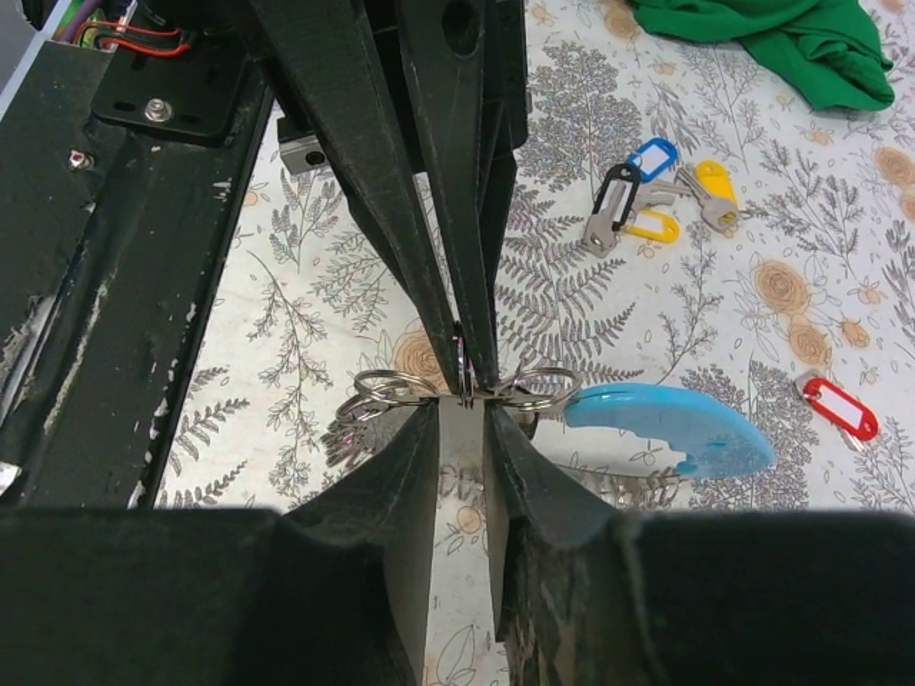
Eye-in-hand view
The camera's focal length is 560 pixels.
<question>If the yellow tag at (712,177) switched sides relative to the gripper, would it end up on the camera's right?</question>
<answer>no</answer>
<question>If the screen darkens row by row starting at the top, which of the red-tagged key at (827,399) or the yellow tag at (712,177) goes dark first?</question>
<answer>the yellow tag</answer>
